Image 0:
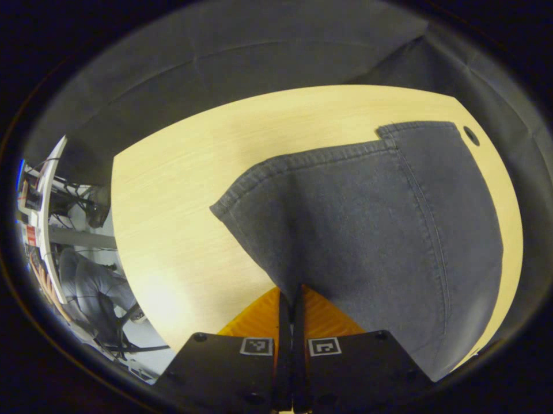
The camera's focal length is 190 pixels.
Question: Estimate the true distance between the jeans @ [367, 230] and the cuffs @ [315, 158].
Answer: 8.8cm

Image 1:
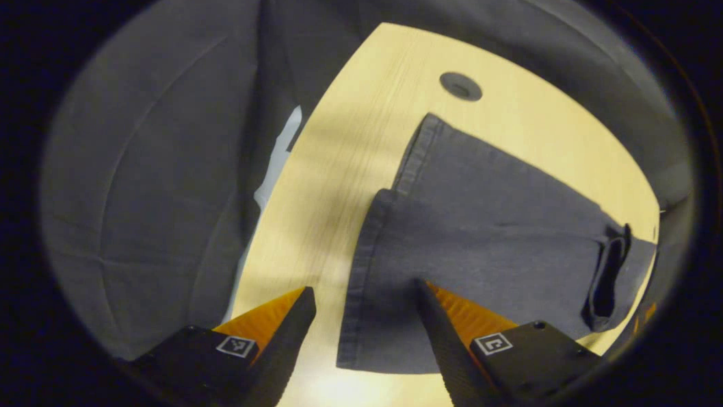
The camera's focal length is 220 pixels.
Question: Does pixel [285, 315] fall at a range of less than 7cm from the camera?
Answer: no

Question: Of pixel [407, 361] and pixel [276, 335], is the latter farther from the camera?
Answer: no

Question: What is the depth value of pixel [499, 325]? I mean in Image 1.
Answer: 7.6cm

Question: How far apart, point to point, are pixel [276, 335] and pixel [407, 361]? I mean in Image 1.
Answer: 12.6cm

